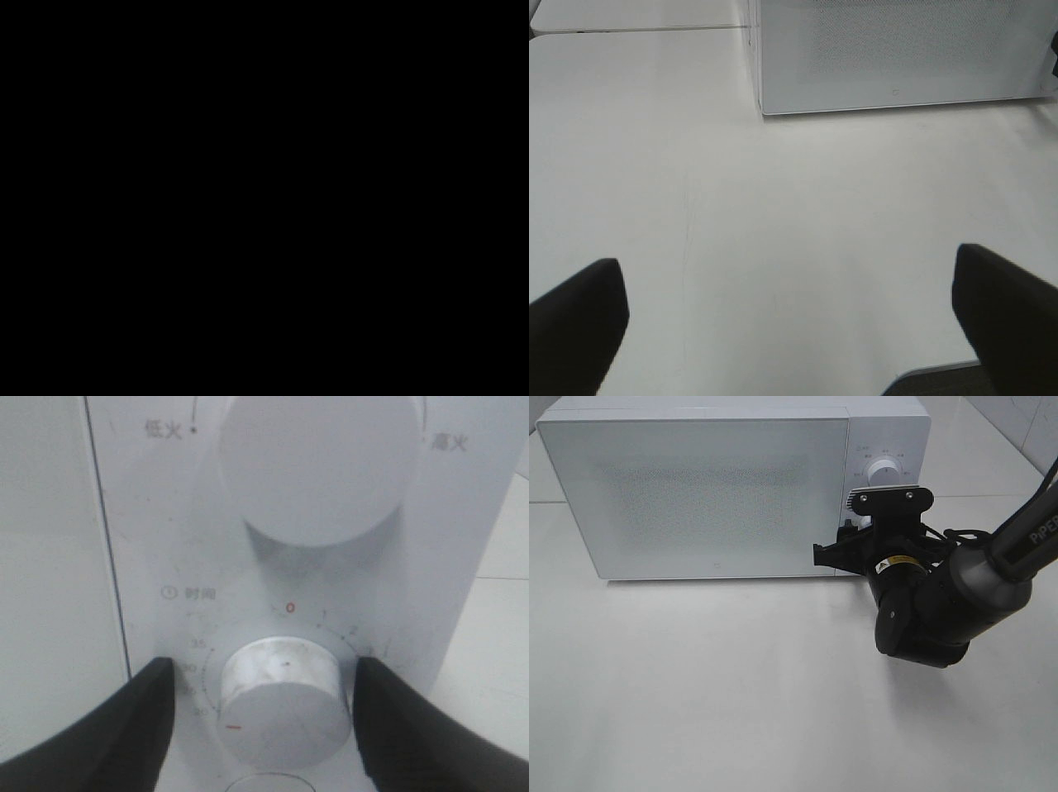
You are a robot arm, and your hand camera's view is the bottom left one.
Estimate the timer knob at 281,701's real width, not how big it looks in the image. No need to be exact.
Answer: That'd be about 3 cm.
